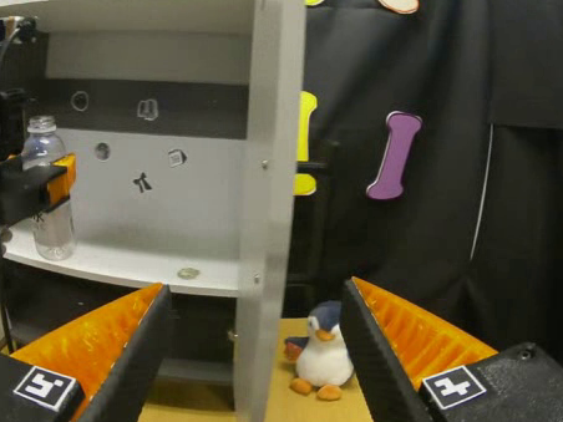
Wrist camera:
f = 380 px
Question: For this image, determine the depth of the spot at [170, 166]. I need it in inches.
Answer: 27.5 inches.

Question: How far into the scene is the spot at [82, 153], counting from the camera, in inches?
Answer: 26.4 inches.

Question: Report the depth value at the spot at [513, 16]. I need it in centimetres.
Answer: 83.5 centimetres.

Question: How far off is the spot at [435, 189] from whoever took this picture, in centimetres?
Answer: 113.0 centimetres.

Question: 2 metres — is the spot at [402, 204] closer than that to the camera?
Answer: Yes.

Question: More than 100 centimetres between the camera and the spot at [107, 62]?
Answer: No.

